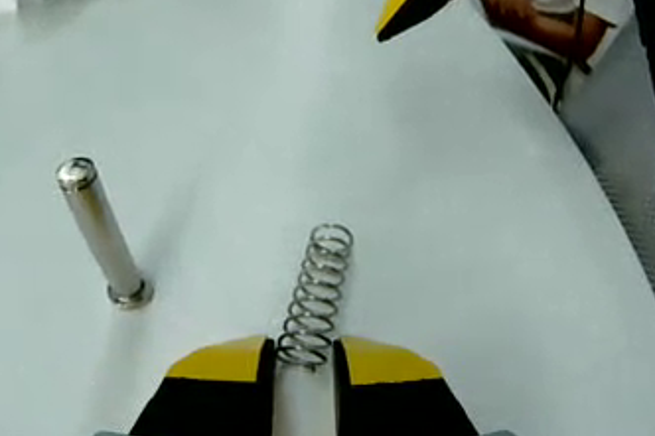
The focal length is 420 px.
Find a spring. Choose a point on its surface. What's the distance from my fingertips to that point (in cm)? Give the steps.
Where the fingertips would meet: at (304, 354), depth ≈ 11.6 cm
Spring: at (304, 344), depth ≈ 12.2 cm
Forward = object depth - fingertip depth = 12.2 - 11.6 = 0.6 cm
Right of the fingertips ≈ 0.0 cm
Down from the fingertips ≈ 0.0 cm
Straight-line distance = √(forward² + right² + down²) = √(0.6² + 0.0² + 0.0²) = 0.6 cm
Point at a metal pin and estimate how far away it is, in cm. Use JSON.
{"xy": [129, 290], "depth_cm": 12.9}
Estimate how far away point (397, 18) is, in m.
0.205
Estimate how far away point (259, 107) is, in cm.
23.1
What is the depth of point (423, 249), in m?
0.153
